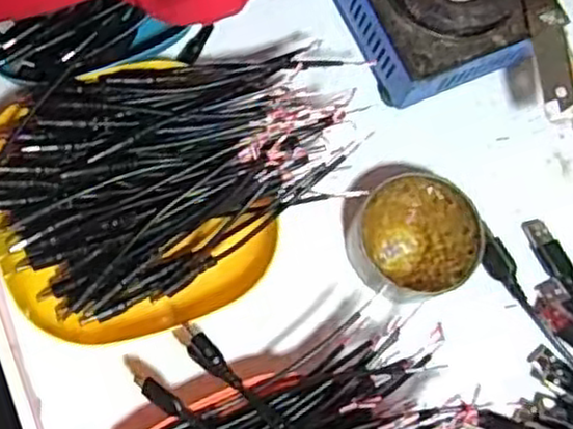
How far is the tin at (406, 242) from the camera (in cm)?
40.9
